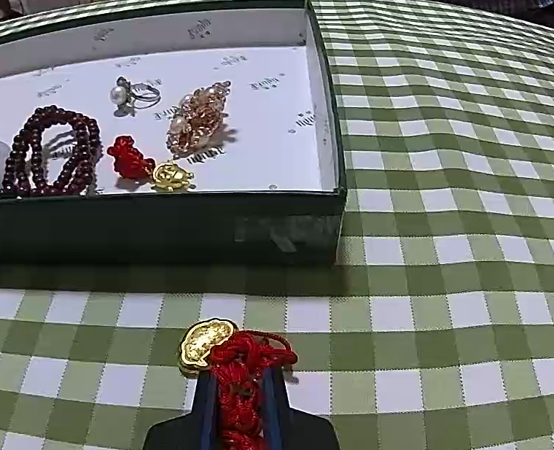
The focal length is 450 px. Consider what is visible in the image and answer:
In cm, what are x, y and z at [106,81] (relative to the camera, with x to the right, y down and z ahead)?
(-11.2, -9.9, 27.5)

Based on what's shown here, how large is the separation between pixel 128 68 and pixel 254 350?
23.4 cm

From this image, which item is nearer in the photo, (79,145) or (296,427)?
(296,427)

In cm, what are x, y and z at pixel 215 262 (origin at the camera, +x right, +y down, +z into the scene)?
(-2.2, 1.3, 16.0)

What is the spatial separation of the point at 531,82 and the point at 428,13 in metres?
0.20

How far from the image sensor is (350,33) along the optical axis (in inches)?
13.44

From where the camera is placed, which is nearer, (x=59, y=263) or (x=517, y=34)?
(x=59, y=263)

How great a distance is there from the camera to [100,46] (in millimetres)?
300

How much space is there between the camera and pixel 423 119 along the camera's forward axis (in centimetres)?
23.4

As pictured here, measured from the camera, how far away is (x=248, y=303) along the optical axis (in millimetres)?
150

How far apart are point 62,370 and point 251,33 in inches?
9.99

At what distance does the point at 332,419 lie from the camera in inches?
4.74

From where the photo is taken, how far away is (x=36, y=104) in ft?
0.85

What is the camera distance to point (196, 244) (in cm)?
15.2

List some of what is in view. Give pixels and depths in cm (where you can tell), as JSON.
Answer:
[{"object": "red cord charm", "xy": [246, 408]}, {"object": "gold pendant", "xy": [200, 350], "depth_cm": 13.3}, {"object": "tray", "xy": [68, 241], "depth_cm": 15.1}]

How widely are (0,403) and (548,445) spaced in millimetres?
179

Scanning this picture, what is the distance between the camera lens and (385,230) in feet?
0.57

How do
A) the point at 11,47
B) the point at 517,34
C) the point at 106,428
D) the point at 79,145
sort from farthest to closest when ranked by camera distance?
the point at 517,34, the point at 11,47, the point at 79,145, the point at 106,428
